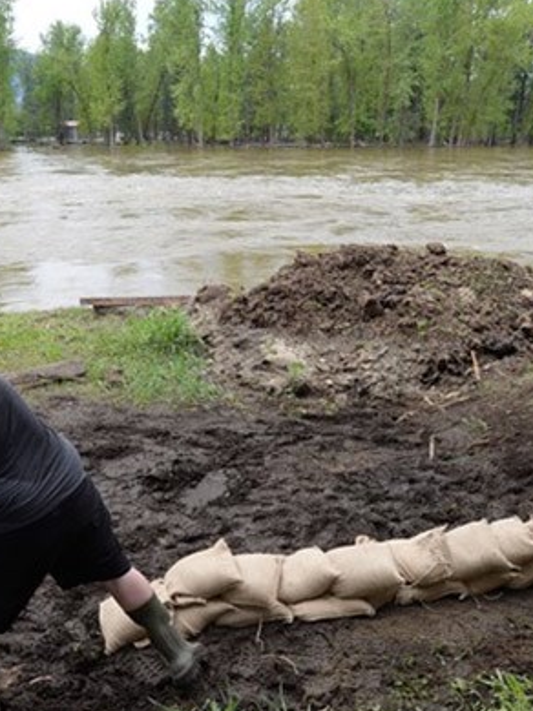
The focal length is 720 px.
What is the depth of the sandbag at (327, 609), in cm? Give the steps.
Edges: (291, 612), (371, 604)
Physical size ≈ 32.3 cm
Size in pixels = √((371 - 291)² + (612 - 604)²) = 80 px
Depth = focal length × physical size / size in pixels = 720 × 32.3 / 80 = 290.7 cm
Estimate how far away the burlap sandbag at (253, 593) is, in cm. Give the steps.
Edges: (256, 553), (256, 622)
Physical size ≈ 27.3 cm
Size in pixels = 622 - 553 = 69 px
Depth = focal length × physical size / size in pixels = 720 × 27.3 / 69 = 284.9 cm
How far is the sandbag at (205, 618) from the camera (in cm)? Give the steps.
Edges: (174, 620), (231, 608)
Physical size ≈ 23.0 cm
Size in pixels = √((231 - 174)² + (620 - 608)²) = 58 px
Depth = focal length × physical size / size in pixels = 720 × 23.0 / 58 = 285.5 cm
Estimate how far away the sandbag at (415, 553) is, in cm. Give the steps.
Edges: (395, 563), (446, 548)
Physical size ≈ 22.5 cm
Size in pixels = √((446 - 395)² + (563 - 548)²) = 53 px
Depth = focal length × physical size / size in pixels = 720 × 22.5 / 53 = 305.7 cm
